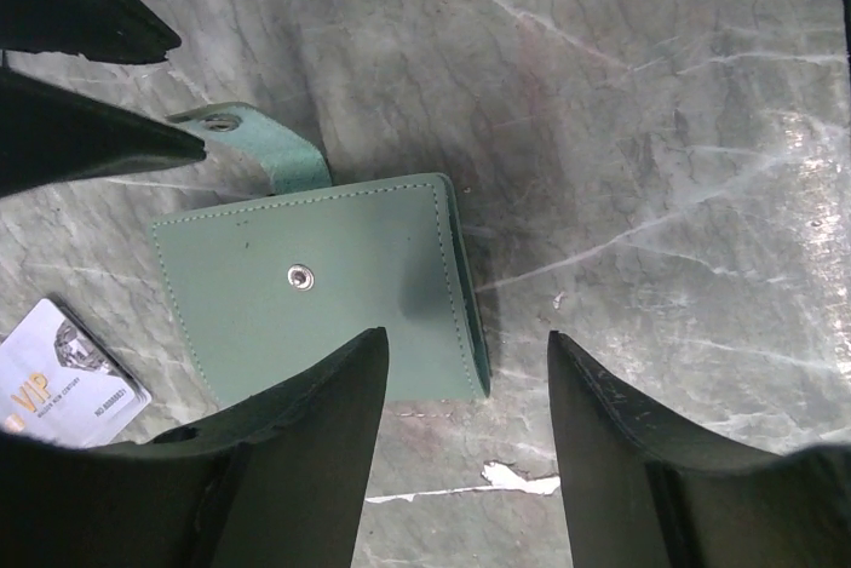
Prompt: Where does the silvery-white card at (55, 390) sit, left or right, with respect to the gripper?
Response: left

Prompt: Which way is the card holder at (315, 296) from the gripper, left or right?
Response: left

